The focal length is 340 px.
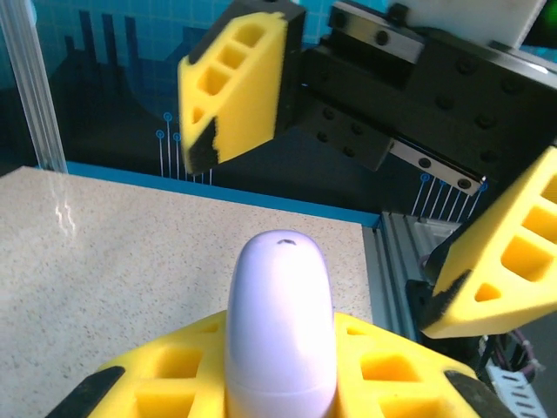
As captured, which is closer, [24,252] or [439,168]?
[439,168]

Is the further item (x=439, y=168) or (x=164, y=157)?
(x=164, y=157)

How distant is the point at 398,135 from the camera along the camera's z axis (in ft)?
0.529

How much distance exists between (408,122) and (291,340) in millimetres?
124

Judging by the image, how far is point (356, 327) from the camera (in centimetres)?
7.7

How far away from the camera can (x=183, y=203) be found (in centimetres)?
64.4

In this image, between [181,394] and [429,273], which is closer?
[181,394]

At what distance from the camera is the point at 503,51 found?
0.382 ft

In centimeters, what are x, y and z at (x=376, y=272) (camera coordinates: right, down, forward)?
(16.0, 10.4, 55.3)

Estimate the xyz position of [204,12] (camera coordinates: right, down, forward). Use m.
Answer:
(-0.127, -0.334, 0.573)

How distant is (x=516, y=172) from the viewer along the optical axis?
115 mm

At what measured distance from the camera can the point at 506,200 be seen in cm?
10.1

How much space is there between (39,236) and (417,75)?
1.895 feet

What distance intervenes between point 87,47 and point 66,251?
39.4 centimetres

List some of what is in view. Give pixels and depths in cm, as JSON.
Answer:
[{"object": "case", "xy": [279, 330], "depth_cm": 5.3}]

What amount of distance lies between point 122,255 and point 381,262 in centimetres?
41.1

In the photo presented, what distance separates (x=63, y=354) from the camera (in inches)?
13.97

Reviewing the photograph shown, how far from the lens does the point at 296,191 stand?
2.324 feet
